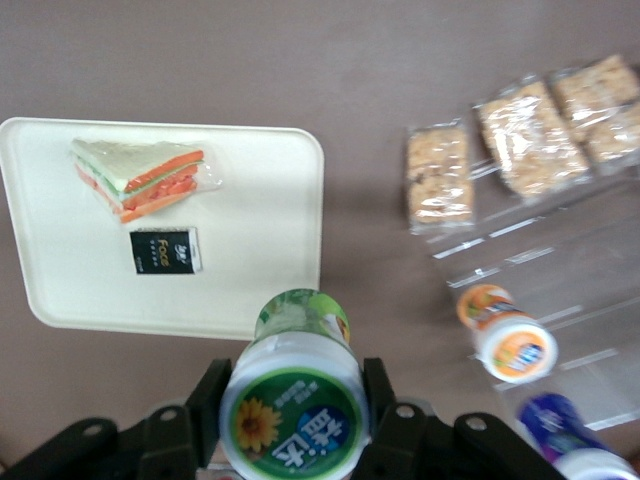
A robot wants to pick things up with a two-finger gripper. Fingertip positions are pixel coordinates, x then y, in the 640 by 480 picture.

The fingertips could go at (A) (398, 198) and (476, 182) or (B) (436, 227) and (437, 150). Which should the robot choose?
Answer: A

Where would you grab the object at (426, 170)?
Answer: [[397, 180], [477, 177]]

